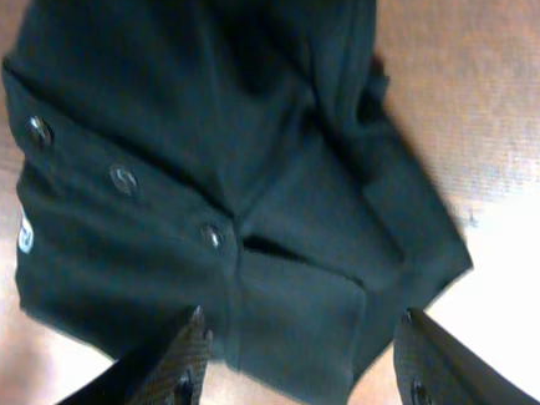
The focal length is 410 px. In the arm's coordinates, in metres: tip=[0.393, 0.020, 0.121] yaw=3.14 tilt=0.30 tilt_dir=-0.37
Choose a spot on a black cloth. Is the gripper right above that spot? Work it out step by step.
Black cloth: pixel (213, 137)
Going straight down, the gripper lands at: (367, 178)
Error right in the image ≈ -0.067 m
Error up in the image ≈ 0.023 m
Image right, in the arm's axes = (cos(yaw), sin(yaw)) = (cos(3.14), sin(3.14)) = (-1.000, 0.002)
Image up, in the arm's axes = (-sin(yaw), cos(yaw)) = (-0.002, -1.000)
Move = error right × image right + error up × image up = -0.067 × (-1.000, 0.002) + 0.023 × (-0.002, -1.000) = (0.067, -0.023) m
Goal = tip + move = (0.393, 0.020) + (0.067, -0.023) = (0.460, -0.003) m
Length of the move = √(0.067² + (-0.023)²) = 0.071 m
Lined up (within 0.02 m)? 0.071 ≥ 0.02, so no
